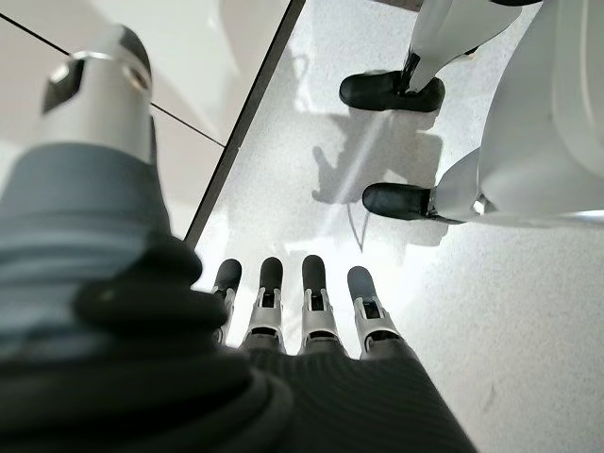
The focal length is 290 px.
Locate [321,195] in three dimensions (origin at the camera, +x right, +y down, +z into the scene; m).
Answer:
(0.077, -0.031, 0.587)

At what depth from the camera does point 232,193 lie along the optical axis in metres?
0.606

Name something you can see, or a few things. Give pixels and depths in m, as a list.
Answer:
- light speckled floor (528,321): 0.540 m

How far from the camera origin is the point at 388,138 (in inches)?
23.07

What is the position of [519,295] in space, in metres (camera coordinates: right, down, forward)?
(0.422, 0.150, 0.544)

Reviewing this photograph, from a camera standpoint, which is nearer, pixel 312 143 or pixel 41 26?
pixel 41 26

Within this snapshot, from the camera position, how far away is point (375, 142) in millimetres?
586

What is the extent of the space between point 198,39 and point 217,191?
0.280 m

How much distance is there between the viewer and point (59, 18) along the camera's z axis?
10.36 inches

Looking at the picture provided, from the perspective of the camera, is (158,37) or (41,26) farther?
(158,37)

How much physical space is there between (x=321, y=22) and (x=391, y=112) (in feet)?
0.782

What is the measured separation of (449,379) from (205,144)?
23.65 inches

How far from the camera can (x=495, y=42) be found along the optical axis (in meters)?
0.584

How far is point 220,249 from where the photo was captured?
0.598 m

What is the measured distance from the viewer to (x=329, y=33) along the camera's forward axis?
614 millimetres

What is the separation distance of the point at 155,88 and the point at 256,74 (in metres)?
0.239

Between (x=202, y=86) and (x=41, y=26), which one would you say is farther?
(x=202, y=86)

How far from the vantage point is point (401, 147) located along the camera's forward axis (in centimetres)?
58.3
